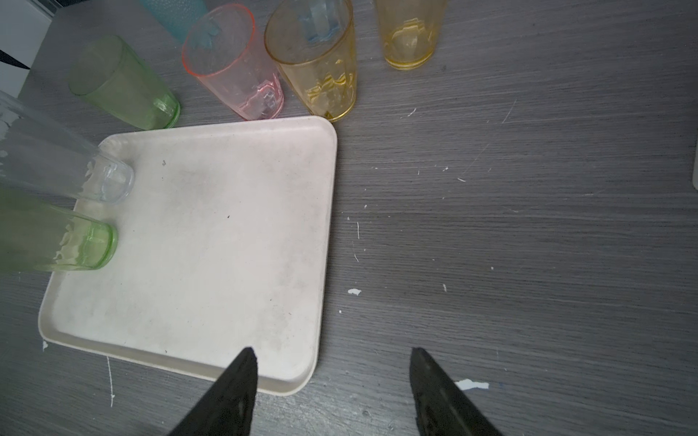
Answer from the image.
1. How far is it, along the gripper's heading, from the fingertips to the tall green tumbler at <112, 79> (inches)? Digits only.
9.8
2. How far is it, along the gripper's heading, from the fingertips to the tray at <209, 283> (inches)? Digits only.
6.0
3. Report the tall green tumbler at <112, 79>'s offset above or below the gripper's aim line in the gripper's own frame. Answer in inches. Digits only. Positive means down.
-3.8
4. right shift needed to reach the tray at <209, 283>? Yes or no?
No
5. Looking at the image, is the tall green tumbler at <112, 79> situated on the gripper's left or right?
left
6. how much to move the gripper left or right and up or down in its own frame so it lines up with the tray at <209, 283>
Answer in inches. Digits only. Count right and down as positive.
-5.8, 3.8
